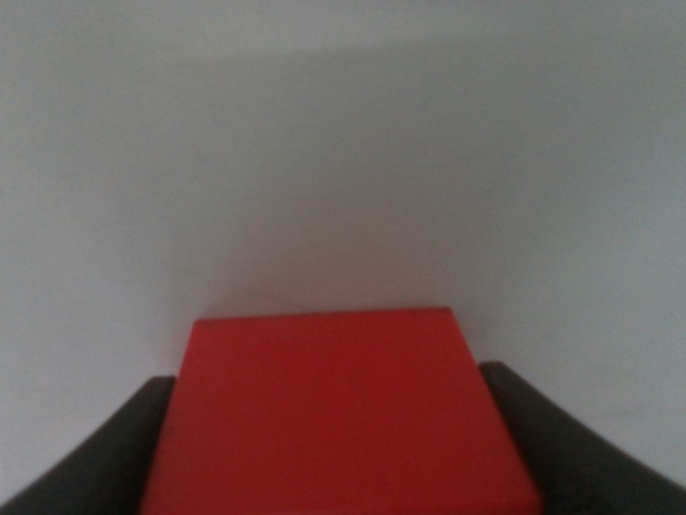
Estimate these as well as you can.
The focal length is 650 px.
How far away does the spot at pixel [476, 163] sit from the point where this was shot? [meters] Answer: 0.126 meters
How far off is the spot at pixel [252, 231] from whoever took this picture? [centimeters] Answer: 12.5 centimeters
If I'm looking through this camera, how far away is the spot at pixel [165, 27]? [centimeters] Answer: 11.1 centimeters
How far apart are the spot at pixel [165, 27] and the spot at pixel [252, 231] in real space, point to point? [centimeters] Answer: 3.9 centimeters
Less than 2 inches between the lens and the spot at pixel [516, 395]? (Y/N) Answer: N
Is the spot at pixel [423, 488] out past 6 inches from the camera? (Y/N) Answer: N
